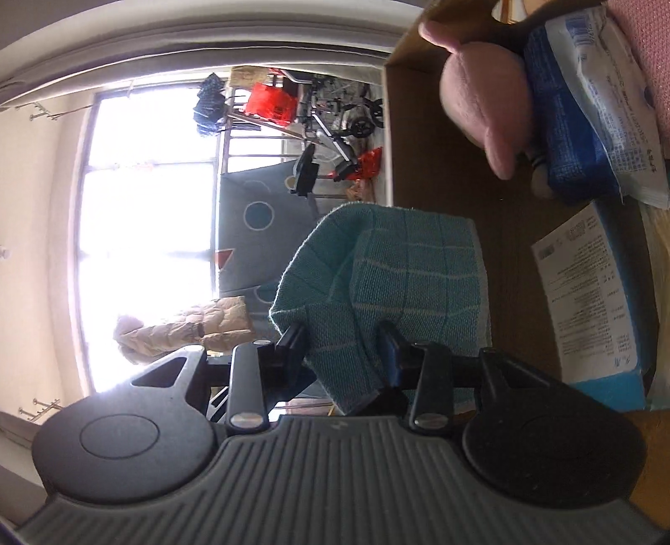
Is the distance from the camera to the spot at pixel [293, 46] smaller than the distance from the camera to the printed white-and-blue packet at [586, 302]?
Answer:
no
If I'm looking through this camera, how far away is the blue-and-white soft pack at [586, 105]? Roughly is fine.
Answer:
12 centimeters
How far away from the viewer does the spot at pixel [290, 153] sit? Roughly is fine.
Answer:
234 centimeters
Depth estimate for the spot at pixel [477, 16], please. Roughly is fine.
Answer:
16 centimeters
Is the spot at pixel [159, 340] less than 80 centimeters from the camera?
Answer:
no
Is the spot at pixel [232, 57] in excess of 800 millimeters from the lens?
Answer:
yes
